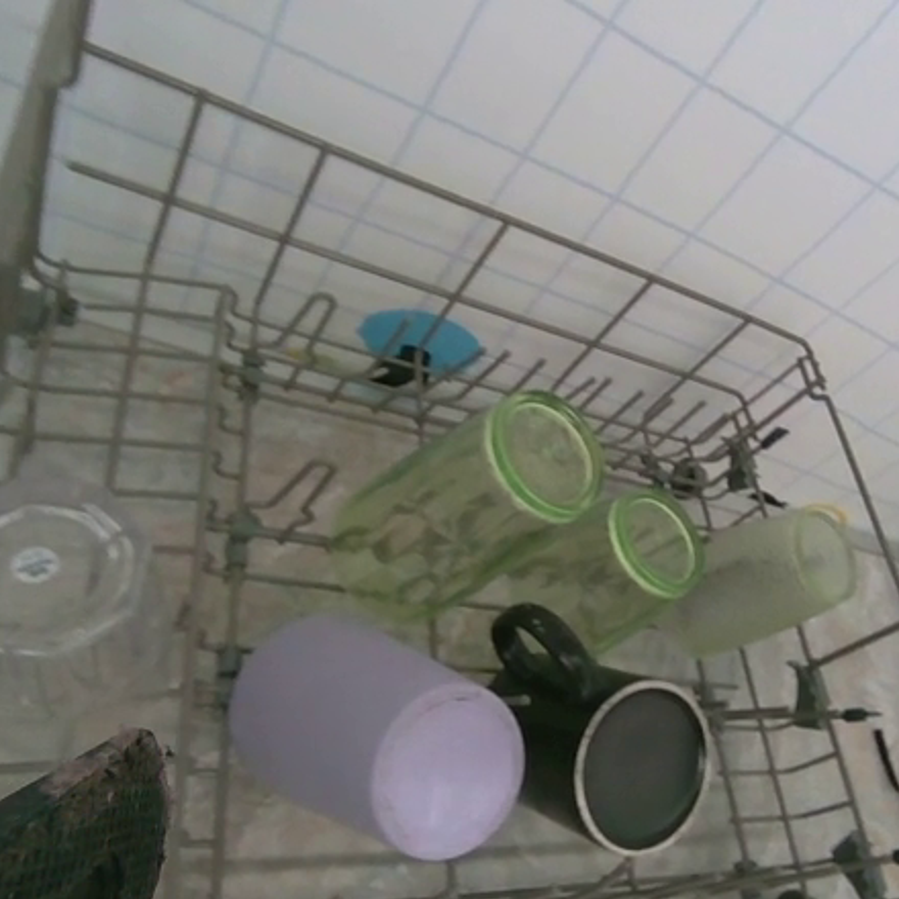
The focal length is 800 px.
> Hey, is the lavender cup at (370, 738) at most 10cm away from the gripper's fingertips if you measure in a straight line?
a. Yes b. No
b. No
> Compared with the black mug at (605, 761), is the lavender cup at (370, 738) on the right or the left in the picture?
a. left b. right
a. left
